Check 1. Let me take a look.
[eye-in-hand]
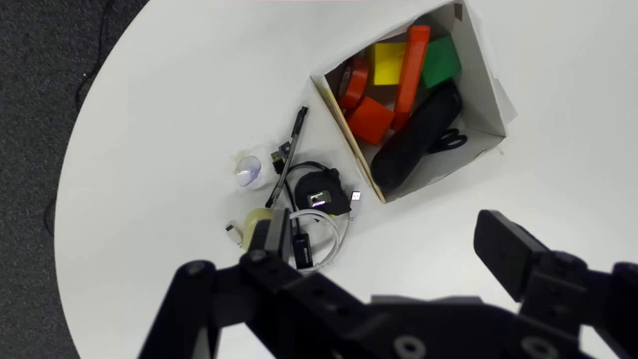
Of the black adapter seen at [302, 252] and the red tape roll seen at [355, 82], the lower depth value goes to the red tape roll.
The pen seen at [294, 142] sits 48.0 centimetres from the camera.
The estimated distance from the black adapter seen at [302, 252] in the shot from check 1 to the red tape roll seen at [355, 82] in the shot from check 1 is 26.3 centimetres.
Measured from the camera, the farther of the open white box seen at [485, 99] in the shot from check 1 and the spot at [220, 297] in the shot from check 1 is the open white box seen at [485, 99] in the shot from check 1.
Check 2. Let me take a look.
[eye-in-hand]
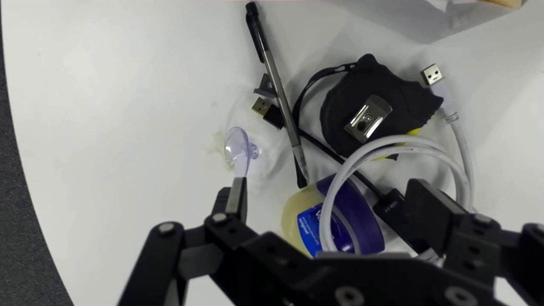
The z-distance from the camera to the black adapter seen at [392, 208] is 24.2 centimetres.
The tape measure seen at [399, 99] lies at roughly 20.7 centimetres from the camera.
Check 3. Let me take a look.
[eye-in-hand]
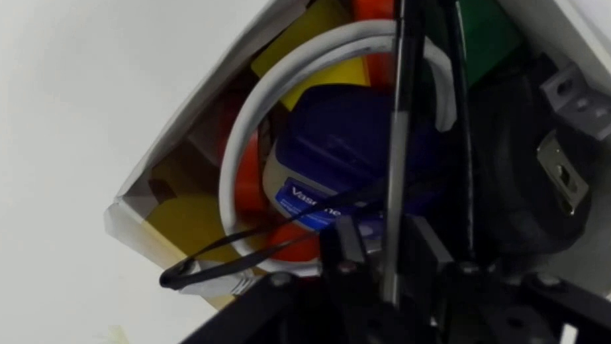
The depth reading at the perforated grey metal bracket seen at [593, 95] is 18.3 centimetres.
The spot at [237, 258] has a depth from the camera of 18.2 centimetres.
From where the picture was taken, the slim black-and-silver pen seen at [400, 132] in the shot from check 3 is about 15.5 centimetres away.
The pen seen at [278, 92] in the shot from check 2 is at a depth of 23.4 centimetres.
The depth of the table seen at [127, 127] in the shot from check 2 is 26.8 centimetres.
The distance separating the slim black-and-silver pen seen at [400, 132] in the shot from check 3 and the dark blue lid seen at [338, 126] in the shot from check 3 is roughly 2.8 centimetres.
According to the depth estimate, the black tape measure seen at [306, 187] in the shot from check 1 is 47.9 centimetres from the camera.
